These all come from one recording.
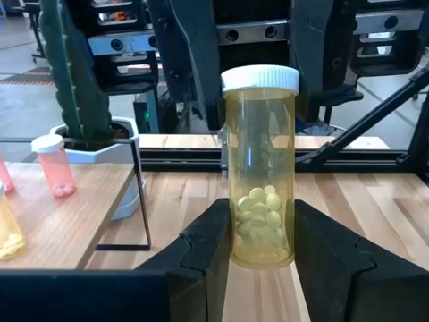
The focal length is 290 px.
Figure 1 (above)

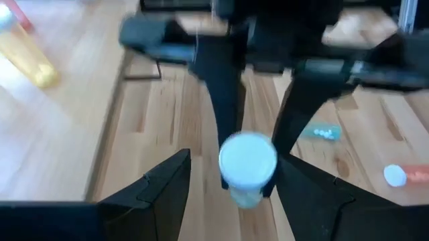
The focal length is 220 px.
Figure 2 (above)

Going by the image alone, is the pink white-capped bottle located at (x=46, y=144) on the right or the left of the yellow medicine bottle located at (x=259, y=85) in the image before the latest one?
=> left
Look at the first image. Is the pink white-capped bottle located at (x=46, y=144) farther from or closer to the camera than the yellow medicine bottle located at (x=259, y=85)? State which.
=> farther
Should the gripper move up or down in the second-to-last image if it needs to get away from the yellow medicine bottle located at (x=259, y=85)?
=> down
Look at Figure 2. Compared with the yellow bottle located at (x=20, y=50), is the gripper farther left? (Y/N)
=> N
